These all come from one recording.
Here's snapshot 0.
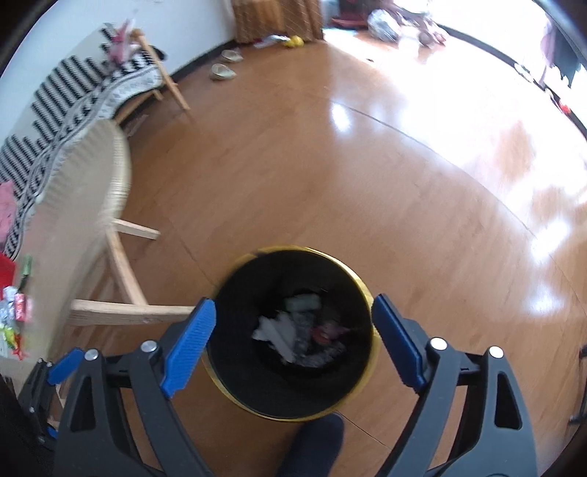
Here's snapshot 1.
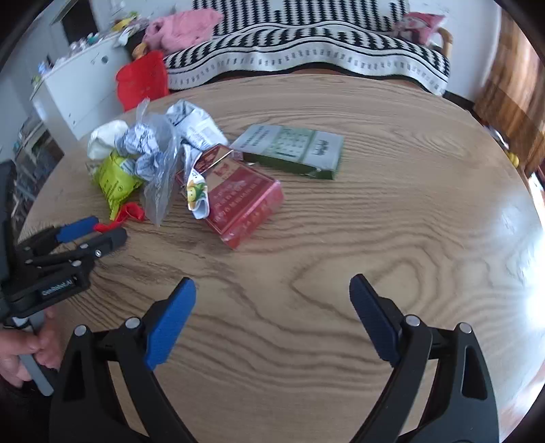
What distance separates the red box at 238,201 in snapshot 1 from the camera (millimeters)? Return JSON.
{"result_mm": 146}
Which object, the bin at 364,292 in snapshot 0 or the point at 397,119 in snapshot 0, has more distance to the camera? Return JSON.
{"result": "point at 397,119 in snapshot 0"}
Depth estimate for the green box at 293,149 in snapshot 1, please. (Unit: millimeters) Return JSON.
{"result_mm": 185}
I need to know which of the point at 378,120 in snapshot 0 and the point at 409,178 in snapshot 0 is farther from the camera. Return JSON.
{"result": "point at 378,120 in snapshot 0"}
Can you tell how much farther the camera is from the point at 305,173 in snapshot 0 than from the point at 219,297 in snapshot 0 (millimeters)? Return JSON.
{"result_mm": 364}
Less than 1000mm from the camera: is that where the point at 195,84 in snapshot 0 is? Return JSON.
{"result": false}
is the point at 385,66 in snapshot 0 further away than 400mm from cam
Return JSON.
{"result": true}
